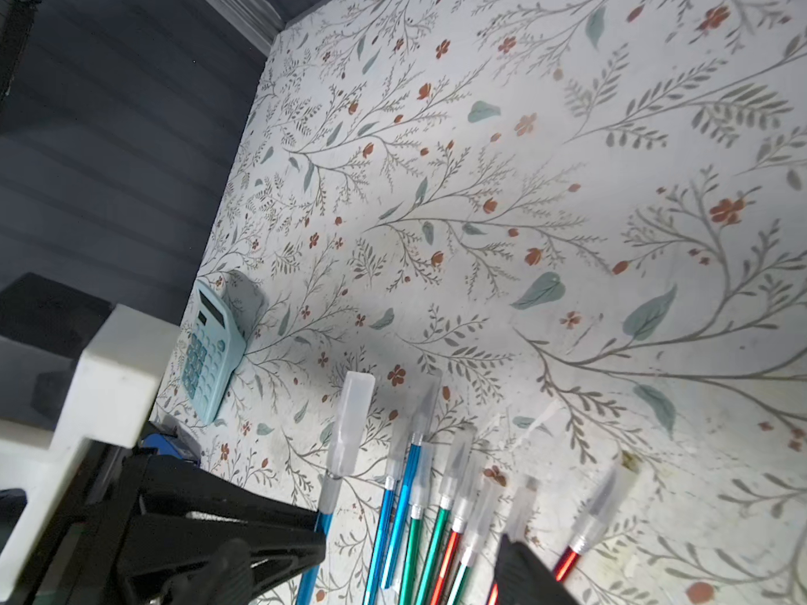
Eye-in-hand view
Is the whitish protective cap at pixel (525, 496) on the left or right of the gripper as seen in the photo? right
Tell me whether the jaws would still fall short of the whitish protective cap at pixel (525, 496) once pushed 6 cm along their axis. Yes
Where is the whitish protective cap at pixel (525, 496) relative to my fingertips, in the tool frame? Right by 8.4 cm, down by 8.8 cm and forward by 10.3 cm
